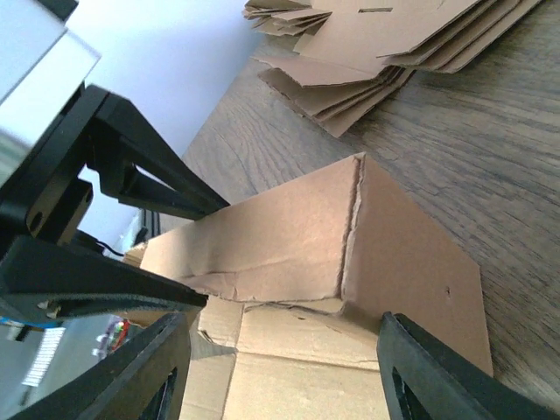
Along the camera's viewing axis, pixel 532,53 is 18.4 cm out.
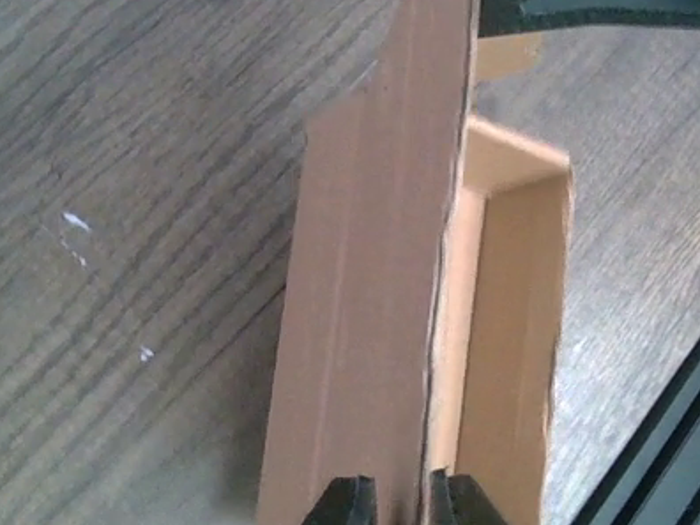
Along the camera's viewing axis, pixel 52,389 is 29.0 cm out.
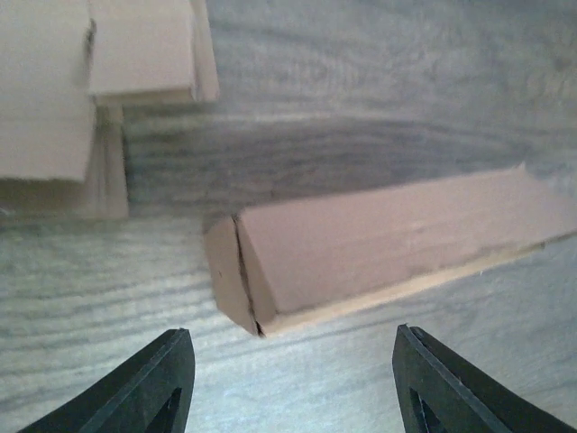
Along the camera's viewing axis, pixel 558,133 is 36.8 cm out.
